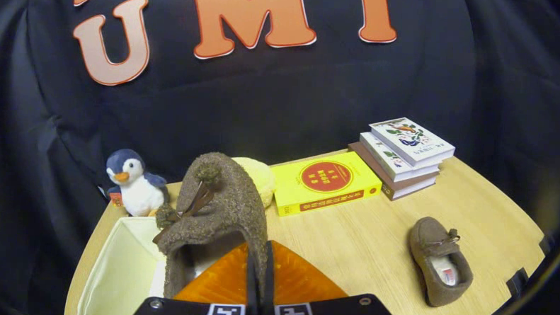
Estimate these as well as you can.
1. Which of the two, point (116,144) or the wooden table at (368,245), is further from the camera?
Point (116,144) is further away.
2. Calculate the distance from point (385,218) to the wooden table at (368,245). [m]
~0.093 metres
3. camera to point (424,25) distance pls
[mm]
About 606 millimetres.
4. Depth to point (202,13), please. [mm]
493 millimetres.
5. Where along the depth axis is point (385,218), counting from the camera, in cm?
Its depth is about 47.2 centimetres.
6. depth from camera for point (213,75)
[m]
Approximately 0.619 metres.
